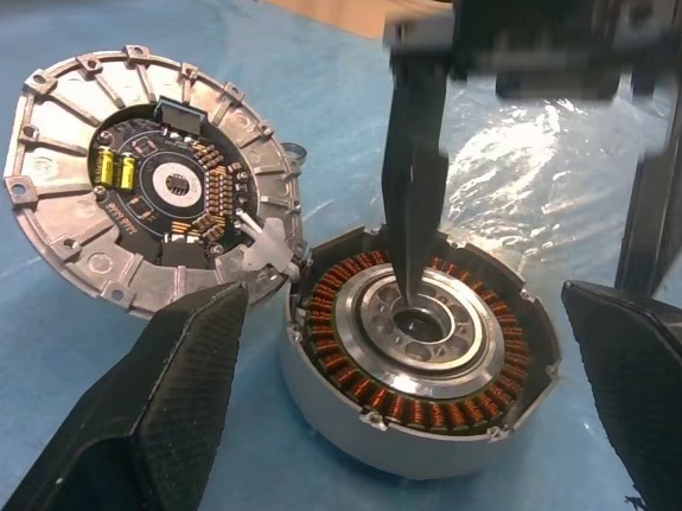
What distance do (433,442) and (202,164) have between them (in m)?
0.114

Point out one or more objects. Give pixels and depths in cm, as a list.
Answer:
- lid (83,186): 12.6 cm
- spoked rotor (421,327): 15.7 cm
- silver-grey motor housing (363,423): 12.6 cm

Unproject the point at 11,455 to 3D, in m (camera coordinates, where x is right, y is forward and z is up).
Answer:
(-0.092, 0.130, -0.056)

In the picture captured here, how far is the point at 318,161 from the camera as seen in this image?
0.904 ft

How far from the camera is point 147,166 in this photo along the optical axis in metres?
0.146

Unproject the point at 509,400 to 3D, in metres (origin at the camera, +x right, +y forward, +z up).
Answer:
(0.052, 0.140, -0.044)

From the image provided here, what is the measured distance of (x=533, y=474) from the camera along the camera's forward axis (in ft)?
0.480

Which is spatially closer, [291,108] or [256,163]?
[256,163]

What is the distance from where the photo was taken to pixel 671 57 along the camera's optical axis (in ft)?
0.337

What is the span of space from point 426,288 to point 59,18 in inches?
14.76

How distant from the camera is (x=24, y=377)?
0.148 meters

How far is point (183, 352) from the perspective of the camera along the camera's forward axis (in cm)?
7.3

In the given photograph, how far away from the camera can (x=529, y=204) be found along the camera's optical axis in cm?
27.7

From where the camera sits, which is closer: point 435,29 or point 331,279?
point 435,29

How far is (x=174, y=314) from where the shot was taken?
81 millimetres

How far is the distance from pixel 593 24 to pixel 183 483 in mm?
123

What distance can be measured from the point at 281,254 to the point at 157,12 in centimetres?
36.4

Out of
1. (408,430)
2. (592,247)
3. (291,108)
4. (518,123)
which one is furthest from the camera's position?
(518,123)
